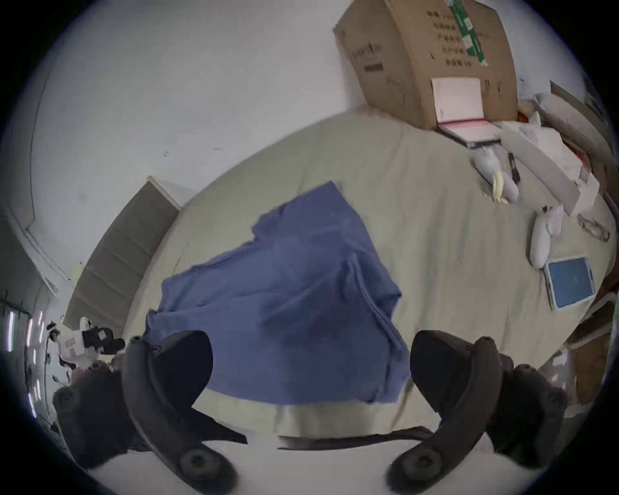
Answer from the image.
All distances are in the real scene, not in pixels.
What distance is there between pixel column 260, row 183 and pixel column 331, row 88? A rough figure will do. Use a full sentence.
Measured point to point, pixel column 260, row 183 and pixel column 331, row 88 are 712 millimetres apart.

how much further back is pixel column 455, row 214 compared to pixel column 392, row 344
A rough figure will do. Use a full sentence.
The depth of pixel column 455, row 214 minus the depth of pixel column 392, row 344 comes out to 55 millimetres.

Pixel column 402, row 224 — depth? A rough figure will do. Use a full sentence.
The depth of pixel column 402, row 224 is 265 millimetres.

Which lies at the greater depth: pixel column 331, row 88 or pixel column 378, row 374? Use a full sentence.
Seen from the camera, of pixel column 331, row 88 and pixel column 378, row 374 the further one is pixel column 331, row 88.

